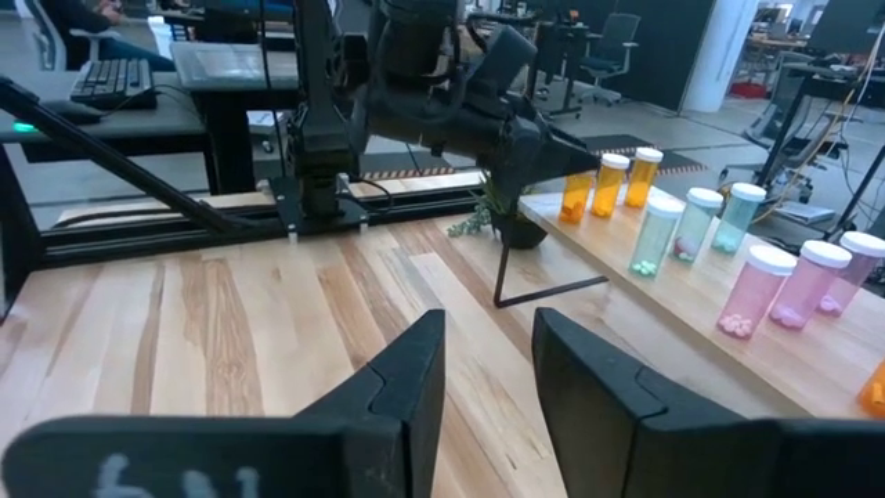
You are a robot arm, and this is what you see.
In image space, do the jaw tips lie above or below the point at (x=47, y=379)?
above
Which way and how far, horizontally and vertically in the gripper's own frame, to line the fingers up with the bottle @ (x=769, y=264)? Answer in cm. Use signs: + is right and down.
(19.3, 5.1)
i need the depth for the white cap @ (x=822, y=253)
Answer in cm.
29.3
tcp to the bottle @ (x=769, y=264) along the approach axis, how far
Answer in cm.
16.5
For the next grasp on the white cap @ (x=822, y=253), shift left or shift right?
right
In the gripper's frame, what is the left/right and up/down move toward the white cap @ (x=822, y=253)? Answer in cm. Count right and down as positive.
(23.7, 4.9)
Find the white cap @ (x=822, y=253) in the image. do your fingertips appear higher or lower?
lower
